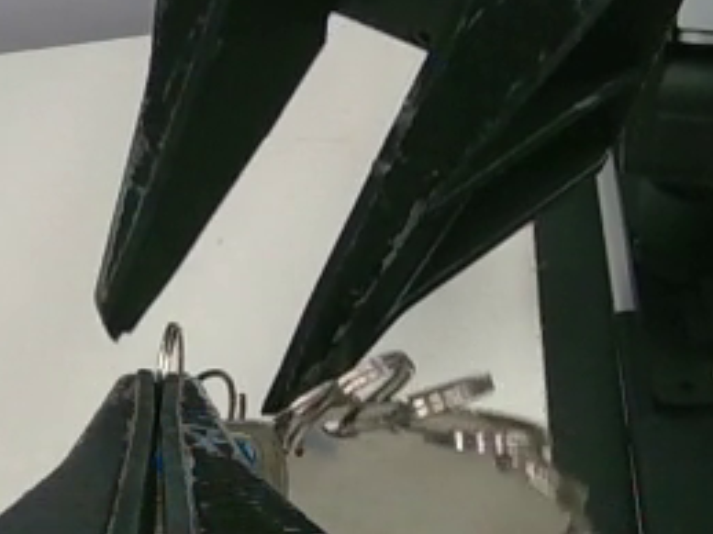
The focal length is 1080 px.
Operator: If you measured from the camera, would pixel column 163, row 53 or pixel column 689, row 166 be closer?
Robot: Between pixel column 163, row 53 and pixel column 689, row 166, the one that comes first in depth is pixel column 163, row 53.
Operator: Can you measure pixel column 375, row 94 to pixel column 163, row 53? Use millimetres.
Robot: The 3D distance between pixel column 375, row 94 and pixel column 163, row 53 comes to 560 mm.
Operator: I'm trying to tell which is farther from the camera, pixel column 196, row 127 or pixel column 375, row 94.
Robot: Given pixel column 196, row 127 and pixel column 375, row 94, the farther one from the lens is pixel column 375, row 94.
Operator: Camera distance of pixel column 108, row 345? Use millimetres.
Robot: The photo places pixel column 108, row 345 at a depth of 608 mm.
